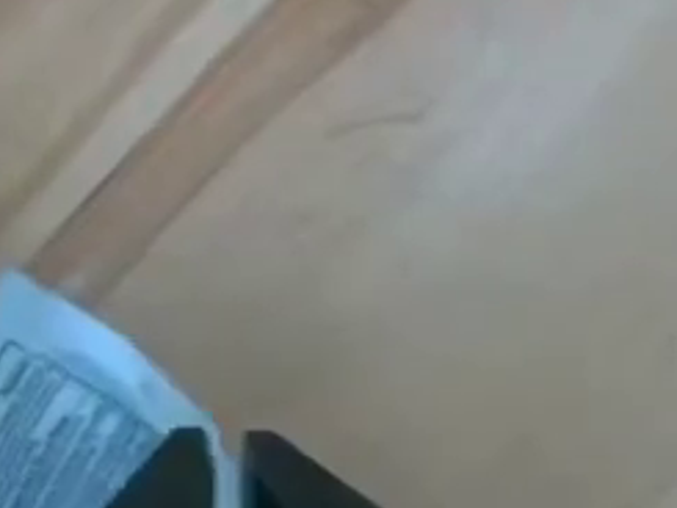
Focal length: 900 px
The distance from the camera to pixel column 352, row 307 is 0.133 m.
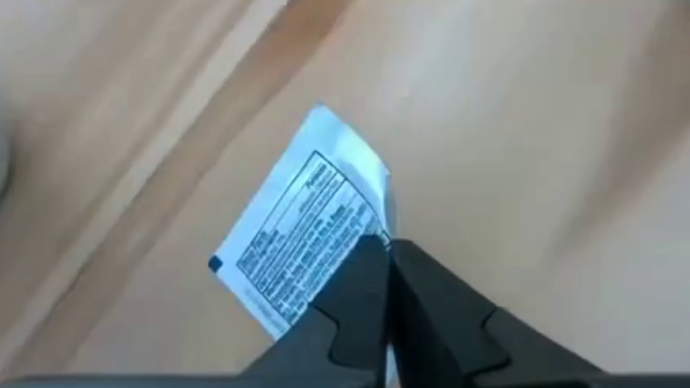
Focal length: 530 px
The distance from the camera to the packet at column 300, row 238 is 0.122 m.
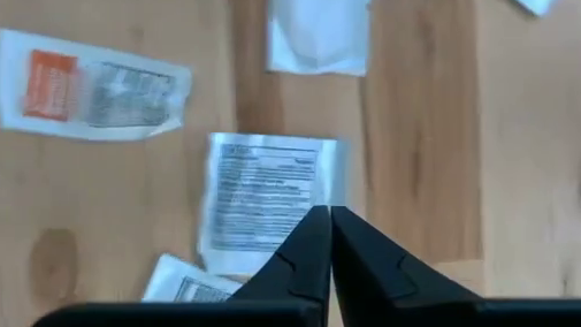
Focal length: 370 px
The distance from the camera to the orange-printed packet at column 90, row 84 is 0.124 m.
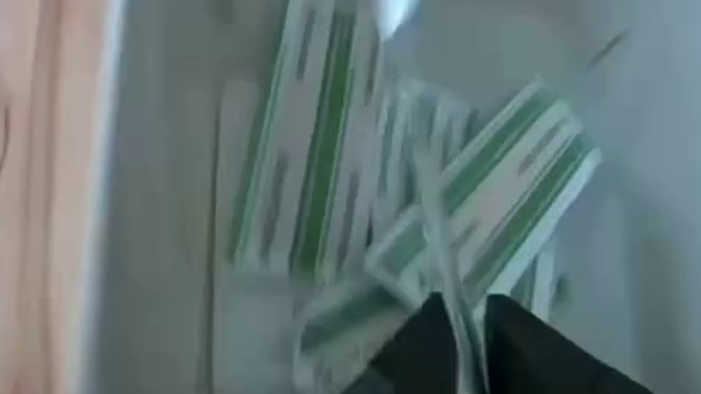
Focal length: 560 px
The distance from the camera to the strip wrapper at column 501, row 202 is 0.159 m.
